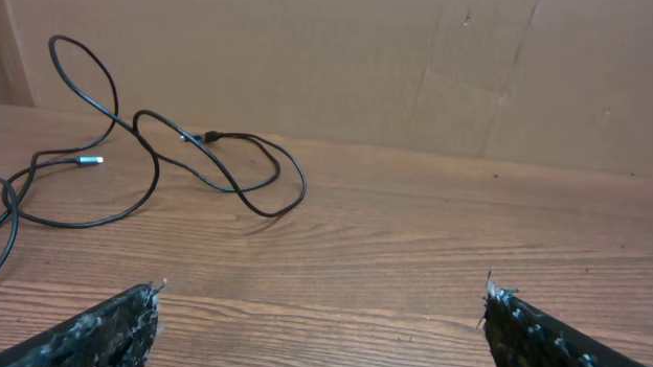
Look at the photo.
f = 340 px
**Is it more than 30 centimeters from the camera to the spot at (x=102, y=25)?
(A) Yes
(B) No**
(A) Yes

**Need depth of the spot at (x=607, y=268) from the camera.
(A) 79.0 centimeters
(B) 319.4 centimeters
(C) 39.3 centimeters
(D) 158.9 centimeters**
(C) 39.3 centimeters

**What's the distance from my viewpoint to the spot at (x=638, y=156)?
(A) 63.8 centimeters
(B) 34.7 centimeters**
(A) 63.8 centimeters

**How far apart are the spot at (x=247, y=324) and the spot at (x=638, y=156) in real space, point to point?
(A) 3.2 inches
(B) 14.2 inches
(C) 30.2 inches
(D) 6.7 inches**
(C) 30.2 inches

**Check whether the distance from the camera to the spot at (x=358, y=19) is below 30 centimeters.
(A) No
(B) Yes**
(A) No

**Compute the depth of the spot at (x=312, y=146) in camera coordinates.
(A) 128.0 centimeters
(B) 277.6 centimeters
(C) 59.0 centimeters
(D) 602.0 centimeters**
(C) 59.0 centimeters

